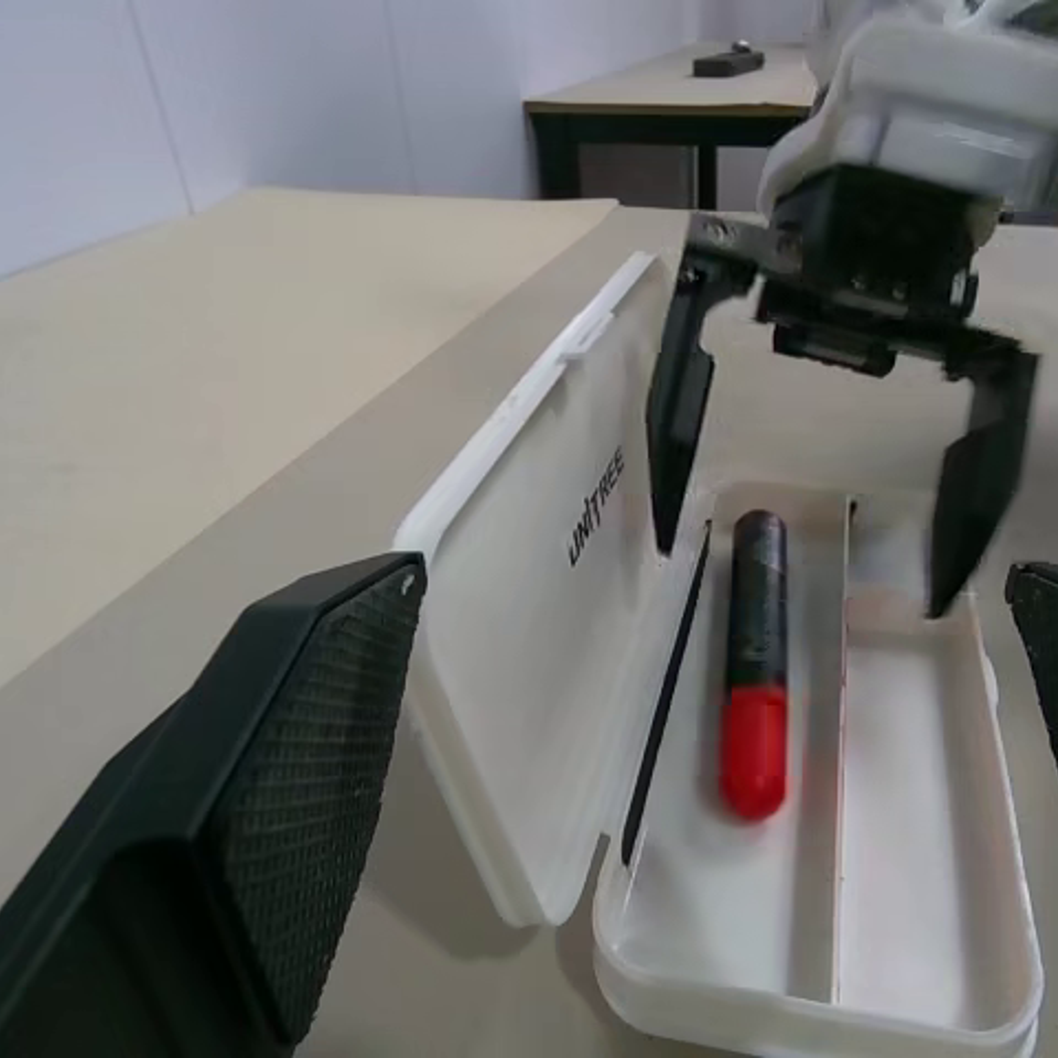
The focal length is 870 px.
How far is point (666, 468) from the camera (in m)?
0.224
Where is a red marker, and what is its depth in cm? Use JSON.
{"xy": [754, 664], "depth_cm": 24.3}
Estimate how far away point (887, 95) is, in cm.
16.5
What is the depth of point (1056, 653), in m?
0.092
